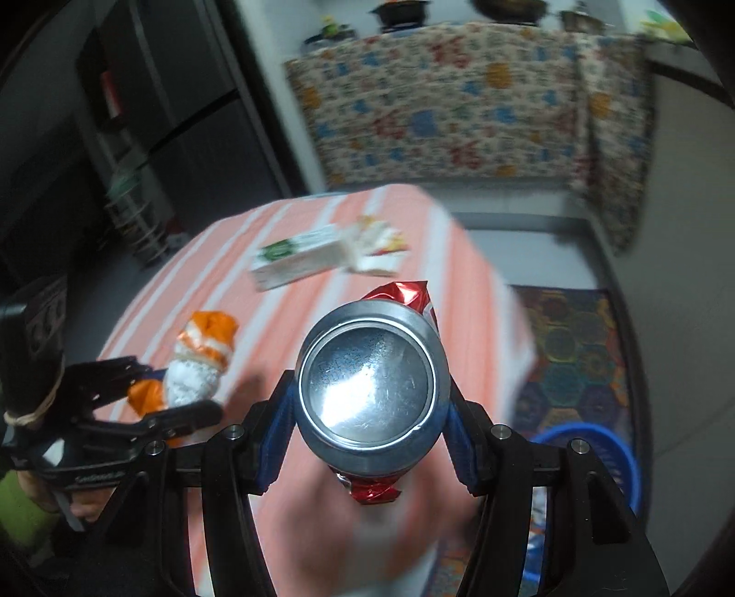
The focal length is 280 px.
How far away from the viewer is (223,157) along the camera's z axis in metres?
0.99

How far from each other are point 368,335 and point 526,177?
3.250 ft

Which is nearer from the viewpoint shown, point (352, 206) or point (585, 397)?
point (352, 206)

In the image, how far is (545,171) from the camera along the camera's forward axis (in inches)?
28.71

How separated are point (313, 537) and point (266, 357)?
0.18m

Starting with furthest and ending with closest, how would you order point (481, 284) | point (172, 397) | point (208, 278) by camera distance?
point (208, 278)
point (481, 284)
point (172, 397)

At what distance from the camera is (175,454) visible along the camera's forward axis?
0.06m

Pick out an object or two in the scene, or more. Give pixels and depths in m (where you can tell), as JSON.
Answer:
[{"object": "white carton", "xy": [299, 261], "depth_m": 0.333}, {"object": "blue basket", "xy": [597, 450]}, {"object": "patterned curtain", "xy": [459, 115], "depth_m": 0.695}]

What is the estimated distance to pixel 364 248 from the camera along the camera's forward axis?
1.076 feet

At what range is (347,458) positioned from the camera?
0.08m

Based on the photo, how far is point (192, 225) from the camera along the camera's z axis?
55.15 inches

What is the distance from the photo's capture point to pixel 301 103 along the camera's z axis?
0.80m

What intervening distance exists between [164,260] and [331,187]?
1575 millimetres

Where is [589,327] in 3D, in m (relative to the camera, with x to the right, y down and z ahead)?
(0.666, 0.070, 0.642)

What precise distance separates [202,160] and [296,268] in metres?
1.14

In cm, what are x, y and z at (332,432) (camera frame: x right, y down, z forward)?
(-1.1, 4.2, 8.6)

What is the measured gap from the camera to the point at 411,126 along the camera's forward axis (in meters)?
0.78

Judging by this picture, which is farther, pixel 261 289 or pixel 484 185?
pixel 484 185
